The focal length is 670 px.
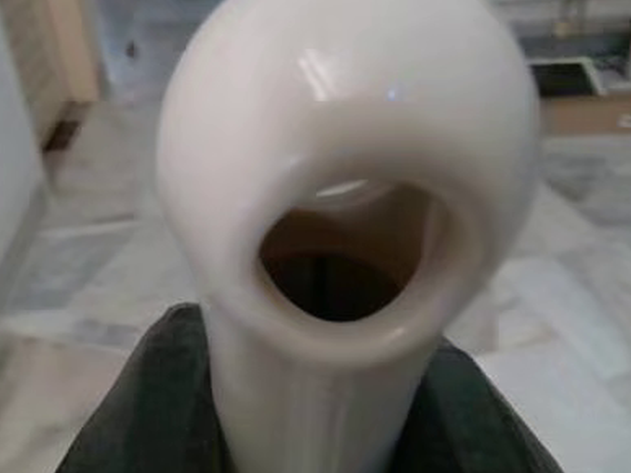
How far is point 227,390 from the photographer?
6.3 cm

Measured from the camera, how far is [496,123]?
7.3 centimetres

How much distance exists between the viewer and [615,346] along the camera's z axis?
1159 millimetres

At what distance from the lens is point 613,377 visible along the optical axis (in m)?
1.098

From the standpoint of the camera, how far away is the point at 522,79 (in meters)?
0.079

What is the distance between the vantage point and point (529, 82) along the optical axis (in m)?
0.080

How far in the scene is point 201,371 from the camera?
2.72 inches
